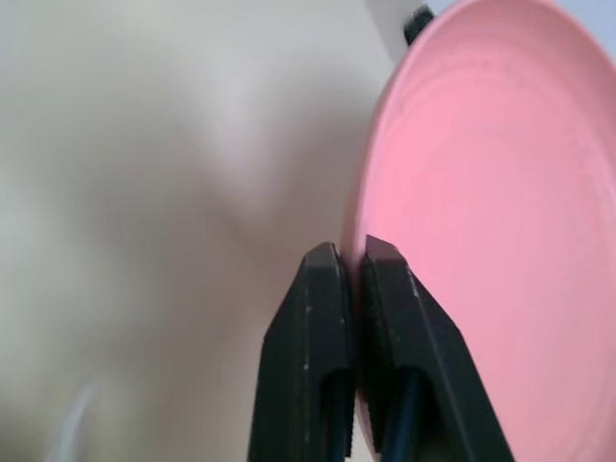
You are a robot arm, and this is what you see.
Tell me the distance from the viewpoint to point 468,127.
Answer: About 15.1 cm from the camera.
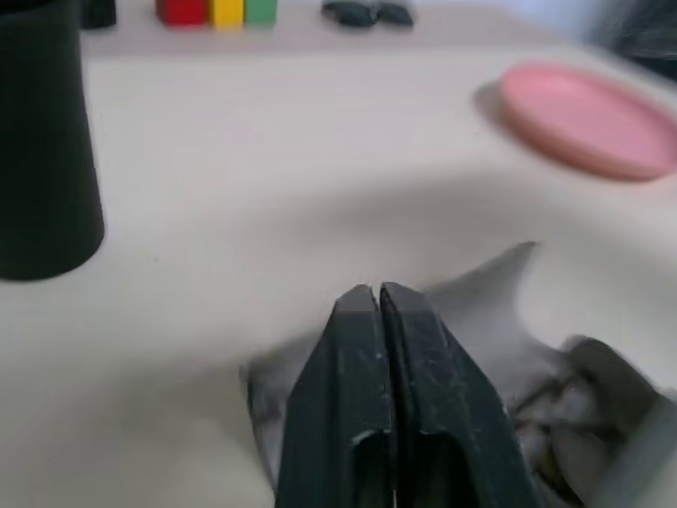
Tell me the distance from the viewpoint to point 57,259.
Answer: About 19.6 cm from the camera.
